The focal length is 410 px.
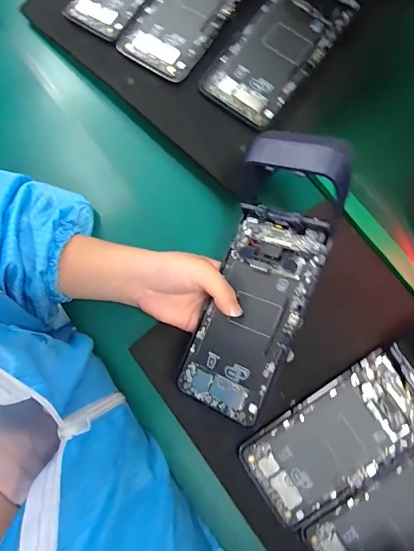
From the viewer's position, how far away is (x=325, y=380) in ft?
1.22

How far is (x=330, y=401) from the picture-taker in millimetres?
360

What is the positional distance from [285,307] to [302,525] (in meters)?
0.19

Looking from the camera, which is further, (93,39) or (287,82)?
(93,39)

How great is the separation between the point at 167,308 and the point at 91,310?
88 millimetres

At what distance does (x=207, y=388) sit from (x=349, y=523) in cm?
17.1

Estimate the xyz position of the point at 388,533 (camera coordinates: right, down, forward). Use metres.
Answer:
(0.151, 0.215, 0.340)

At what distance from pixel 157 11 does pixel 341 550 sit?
20.40 inches

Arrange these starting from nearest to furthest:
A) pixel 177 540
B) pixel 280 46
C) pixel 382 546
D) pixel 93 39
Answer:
pixel 177 540
pixel 382 546
pixel 280 46
pixel 93 39

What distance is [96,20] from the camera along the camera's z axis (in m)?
0.41

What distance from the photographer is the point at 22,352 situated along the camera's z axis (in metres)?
0.25

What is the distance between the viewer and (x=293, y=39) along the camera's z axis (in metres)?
0.38

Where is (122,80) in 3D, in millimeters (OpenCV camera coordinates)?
(-84, -194, 407)

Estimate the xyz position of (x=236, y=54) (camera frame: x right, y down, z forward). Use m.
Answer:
(0.028, -0.209, 0.385)

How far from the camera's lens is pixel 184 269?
1.075 ft

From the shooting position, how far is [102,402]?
29.6 cm

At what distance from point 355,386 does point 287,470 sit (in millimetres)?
94

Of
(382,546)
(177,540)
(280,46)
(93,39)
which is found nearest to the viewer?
(177,540)

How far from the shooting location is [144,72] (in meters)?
0.40

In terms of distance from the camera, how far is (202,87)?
15.19 inches

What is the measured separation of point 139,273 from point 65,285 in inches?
2.90

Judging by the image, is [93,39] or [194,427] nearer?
[194,427]

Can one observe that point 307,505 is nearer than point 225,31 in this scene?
Yes
